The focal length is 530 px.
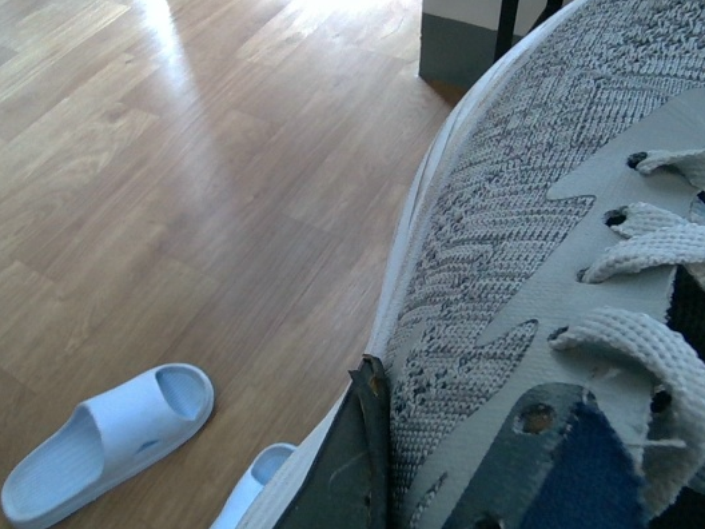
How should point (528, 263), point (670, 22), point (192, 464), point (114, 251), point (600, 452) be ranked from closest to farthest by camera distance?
1. point (600, 452)
2. point (528, 263)
3. point (670, 22)
4. point (192, 464)
5. point (114, 251)

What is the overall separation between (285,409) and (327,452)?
0.524m

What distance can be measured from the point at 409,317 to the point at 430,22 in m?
0.840

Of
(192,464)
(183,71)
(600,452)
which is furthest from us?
(183,71)

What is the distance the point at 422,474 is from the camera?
0.234 ft

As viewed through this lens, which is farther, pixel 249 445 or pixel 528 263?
pixel 249 445

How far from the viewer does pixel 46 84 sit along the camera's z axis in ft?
3.365

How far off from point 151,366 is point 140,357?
0.021 m

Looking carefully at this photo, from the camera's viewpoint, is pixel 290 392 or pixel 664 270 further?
pixel 290 392

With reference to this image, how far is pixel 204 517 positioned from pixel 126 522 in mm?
77

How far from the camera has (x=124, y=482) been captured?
531 mm

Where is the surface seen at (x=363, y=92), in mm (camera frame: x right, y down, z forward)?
(20, -304, 941)

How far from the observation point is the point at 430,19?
2.719ft

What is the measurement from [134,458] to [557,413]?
21.75 inches

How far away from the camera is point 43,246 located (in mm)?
750

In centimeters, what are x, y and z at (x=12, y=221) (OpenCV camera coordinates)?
(-51.5, -6.6, 78.7)

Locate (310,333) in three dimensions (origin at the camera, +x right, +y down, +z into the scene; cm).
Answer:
(-5.0, 8.2, 63.5)

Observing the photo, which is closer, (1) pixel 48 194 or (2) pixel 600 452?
(2) pixel 600 452

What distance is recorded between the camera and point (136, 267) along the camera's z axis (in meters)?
0.714

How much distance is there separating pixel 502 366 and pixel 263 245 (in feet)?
2.198

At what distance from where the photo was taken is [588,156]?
9.9 centimetres

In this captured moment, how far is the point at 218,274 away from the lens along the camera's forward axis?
0.699m

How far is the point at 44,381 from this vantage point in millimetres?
608
